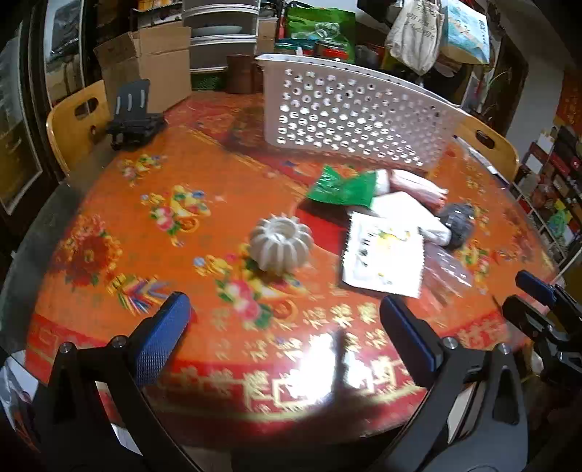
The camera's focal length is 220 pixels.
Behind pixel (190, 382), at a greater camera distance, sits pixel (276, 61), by 3.1 inches.
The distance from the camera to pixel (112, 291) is 5.3 inches.
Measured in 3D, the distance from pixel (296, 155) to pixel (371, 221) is 6.0 inches.
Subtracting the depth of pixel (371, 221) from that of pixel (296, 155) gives 4.2 inches.
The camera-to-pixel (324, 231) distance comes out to 7.8 inches.
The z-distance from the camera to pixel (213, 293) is 5.9 inches.
